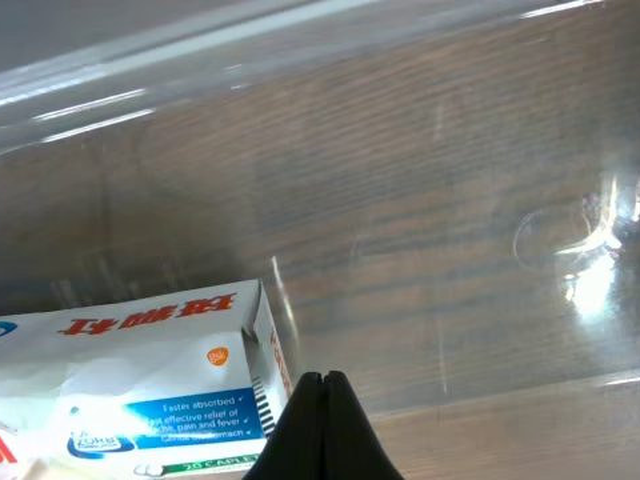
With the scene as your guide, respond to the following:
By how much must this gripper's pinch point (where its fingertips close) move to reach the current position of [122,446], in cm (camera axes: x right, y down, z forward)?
(-4.6, 1.3, 0.4)

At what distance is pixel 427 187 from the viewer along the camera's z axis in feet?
0.38

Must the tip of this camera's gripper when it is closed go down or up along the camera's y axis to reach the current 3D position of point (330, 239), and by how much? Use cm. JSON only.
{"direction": "up", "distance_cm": 3.4}

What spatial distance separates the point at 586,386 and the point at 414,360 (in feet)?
0.18

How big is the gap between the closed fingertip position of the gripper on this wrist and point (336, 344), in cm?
4.1

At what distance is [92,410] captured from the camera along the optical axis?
97mm

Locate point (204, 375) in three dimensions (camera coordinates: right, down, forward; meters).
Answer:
(-0.025, 0.029, 0.094)

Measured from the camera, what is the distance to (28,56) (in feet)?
0.36

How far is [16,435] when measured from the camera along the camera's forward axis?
3.97 inches

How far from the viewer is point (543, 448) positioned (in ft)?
0.48

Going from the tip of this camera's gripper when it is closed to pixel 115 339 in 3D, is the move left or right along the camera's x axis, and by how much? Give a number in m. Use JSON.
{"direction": "left", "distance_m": 0.048}

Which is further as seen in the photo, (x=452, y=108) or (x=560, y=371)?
(x=560, y=371)

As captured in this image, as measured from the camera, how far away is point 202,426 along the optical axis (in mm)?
97

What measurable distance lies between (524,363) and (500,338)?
0.01 meters

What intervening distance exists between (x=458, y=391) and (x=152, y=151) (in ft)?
0.39

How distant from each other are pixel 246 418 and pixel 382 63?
8.8cm

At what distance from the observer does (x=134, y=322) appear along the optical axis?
0.10 m

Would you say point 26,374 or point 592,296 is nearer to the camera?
point 26,374

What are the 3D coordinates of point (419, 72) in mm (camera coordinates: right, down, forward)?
(24, -41, 104)

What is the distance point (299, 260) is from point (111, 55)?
7.1 cm

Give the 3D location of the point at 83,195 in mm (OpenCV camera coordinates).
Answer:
(-66, -13, 122)

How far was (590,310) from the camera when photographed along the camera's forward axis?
12.5 cm

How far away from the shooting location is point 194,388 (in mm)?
95

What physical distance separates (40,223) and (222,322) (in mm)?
69

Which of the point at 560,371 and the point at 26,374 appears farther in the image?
the point at 560,371
